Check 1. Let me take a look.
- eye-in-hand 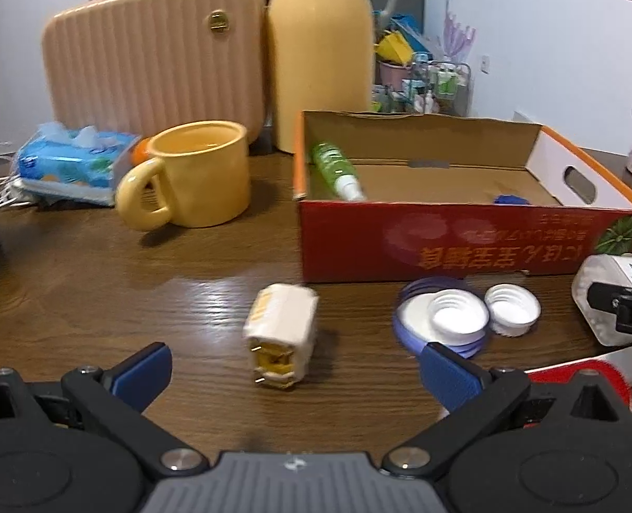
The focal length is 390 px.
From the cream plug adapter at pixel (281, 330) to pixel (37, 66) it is 3221 millimetres.
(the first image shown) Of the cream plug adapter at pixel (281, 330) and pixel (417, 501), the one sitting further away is the cream plug adapter at pixel (281, 330).
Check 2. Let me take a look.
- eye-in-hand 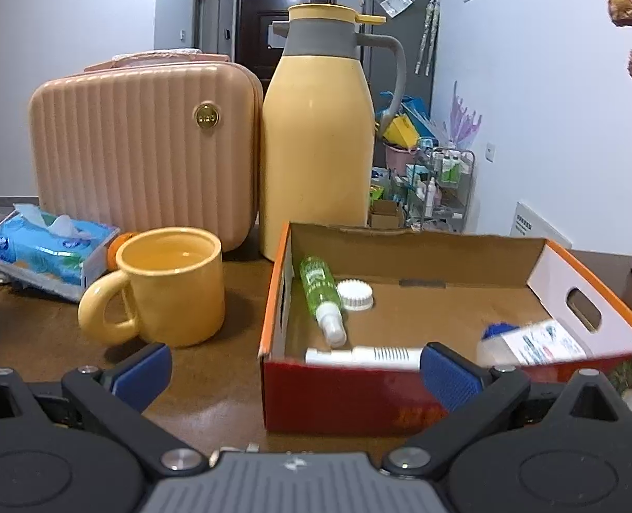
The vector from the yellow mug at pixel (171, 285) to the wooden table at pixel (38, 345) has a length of 158 millimetres.
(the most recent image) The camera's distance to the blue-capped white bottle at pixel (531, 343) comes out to 267 millimetres.
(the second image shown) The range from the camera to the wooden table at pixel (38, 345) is 292 millimetres.
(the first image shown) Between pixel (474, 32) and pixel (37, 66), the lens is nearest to pixel (474, 32).
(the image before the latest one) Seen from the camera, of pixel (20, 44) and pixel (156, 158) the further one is pixel (20, 44).
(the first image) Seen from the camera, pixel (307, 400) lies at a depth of 213 millimetres.
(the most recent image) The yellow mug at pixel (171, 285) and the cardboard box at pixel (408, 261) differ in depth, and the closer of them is the yellow mug.
